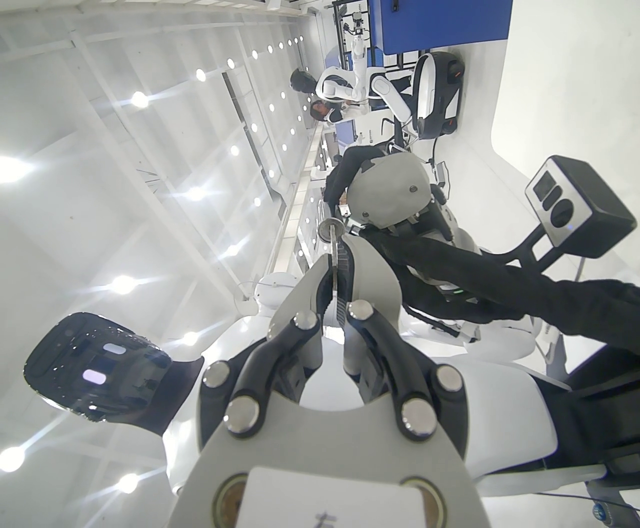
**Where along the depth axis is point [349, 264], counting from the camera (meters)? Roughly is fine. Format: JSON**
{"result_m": 0.1}

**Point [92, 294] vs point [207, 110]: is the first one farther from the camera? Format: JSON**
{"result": false}

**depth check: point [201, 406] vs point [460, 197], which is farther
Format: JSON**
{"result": "point [460, 197]"}

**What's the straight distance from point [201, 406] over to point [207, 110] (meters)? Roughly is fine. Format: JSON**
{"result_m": 5.4}

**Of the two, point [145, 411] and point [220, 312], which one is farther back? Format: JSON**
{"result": "point [220, 312]"}

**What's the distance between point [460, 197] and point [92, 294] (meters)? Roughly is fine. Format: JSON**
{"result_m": 4.0}

